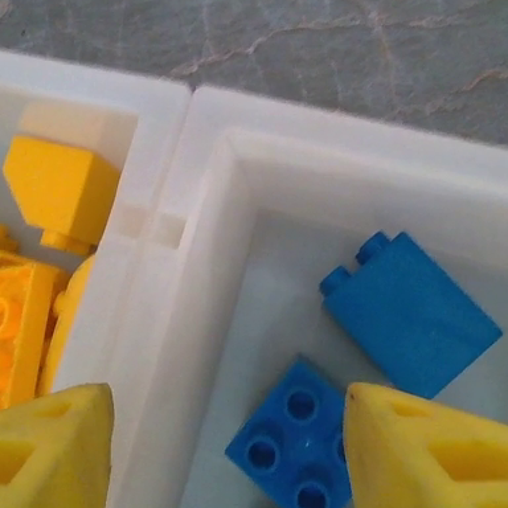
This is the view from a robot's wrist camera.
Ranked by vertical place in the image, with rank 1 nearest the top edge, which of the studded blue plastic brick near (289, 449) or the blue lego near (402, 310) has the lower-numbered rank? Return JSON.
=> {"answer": "the blue lego"}
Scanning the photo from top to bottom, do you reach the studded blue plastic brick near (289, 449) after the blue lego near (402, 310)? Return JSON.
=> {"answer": "yes"}
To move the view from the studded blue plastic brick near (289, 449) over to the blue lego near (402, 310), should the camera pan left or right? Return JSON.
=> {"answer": "right"}
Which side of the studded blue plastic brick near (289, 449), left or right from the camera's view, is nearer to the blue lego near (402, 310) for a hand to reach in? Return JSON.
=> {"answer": "right"}
